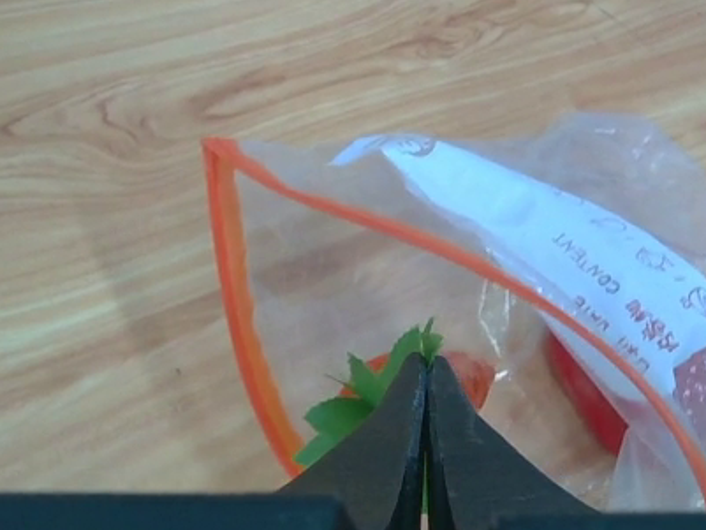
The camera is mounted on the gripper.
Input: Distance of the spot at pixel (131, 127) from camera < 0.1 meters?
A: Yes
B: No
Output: B
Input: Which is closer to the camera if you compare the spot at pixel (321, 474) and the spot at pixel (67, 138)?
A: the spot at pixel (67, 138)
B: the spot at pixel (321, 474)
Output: B
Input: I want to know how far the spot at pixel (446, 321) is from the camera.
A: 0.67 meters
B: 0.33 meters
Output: B
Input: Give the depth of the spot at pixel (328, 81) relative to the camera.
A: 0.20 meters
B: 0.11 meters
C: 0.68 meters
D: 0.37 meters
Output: D
